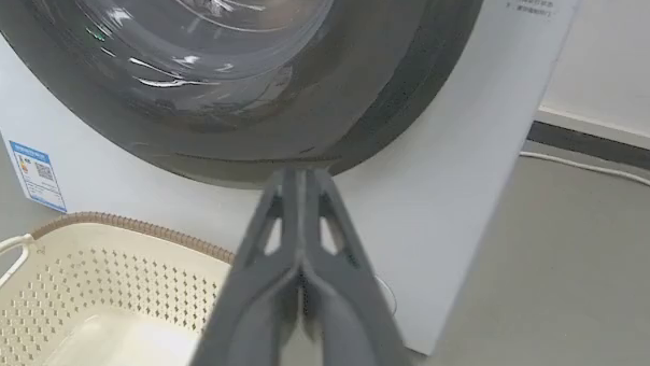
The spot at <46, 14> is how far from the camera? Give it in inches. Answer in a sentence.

The z-distance from the camera to the spot at <46, 14> is 19.1 in.

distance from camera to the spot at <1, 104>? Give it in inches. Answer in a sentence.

Relative to the camera, the spot at <1, 104> sits at a depth of 25.1 in.

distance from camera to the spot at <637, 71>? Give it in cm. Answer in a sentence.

The camera sees the spot at <637, 71> at a depth of 88.7 cm.

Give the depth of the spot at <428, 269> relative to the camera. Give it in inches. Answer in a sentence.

The spot at <428, 269> appears at a camera distance of 21.5 in.

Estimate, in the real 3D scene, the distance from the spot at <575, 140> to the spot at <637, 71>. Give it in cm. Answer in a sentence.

As the crow flies, the spot at <575, 140> to the spot at <637, 71> is 16.4 cm.

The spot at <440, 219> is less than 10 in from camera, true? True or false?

False.

